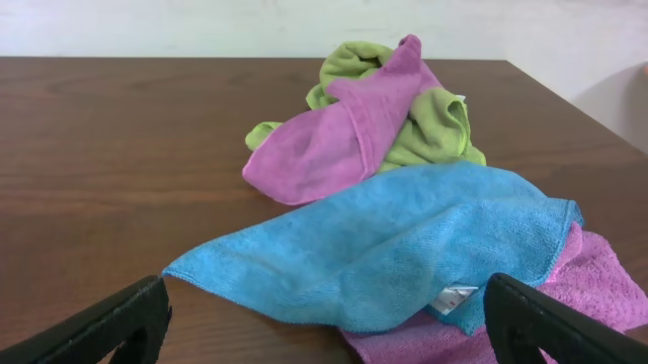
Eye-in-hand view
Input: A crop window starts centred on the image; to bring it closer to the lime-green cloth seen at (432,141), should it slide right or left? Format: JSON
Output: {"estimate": "right"}
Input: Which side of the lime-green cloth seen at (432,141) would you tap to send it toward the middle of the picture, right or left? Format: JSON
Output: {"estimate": "right"}
